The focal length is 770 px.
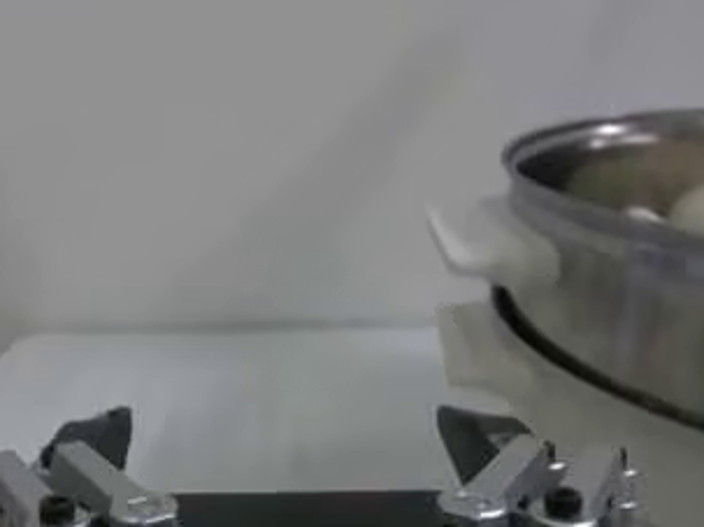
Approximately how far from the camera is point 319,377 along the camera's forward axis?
631 mm

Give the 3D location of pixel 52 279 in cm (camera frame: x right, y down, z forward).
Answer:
(-28.6, 1.6, 69.9)

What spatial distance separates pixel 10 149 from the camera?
658 millimetres

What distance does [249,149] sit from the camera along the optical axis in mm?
673

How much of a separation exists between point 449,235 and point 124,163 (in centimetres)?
40.3

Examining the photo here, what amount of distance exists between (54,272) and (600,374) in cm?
53.3

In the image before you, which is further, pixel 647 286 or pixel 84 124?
pixel 84 124

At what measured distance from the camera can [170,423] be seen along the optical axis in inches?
22.20

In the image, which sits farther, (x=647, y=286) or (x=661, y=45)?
(x=661, y=45)

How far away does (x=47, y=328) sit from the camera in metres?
0.714

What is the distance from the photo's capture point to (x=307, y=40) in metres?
0.645

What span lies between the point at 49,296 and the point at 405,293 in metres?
0.338

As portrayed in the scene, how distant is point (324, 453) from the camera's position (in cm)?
53.2

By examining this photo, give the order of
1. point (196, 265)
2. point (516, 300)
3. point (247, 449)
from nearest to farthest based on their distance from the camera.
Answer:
point (516, 300) < point (247, 449) < point (196, 265)

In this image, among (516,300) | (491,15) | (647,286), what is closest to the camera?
(647,286)

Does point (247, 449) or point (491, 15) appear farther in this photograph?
point (491, 15)

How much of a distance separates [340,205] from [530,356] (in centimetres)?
36.0

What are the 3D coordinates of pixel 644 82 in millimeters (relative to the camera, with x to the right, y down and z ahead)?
(242, -152, 671)

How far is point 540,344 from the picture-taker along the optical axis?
1.169 feet

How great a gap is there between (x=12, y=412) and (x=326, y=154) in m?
0.340

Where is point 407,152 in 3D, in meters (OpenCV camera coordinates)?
(0.047, -0.098, 0.682)

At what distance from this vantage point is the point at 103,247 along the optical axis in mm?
693

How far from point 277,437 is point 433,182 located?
10.73 inches
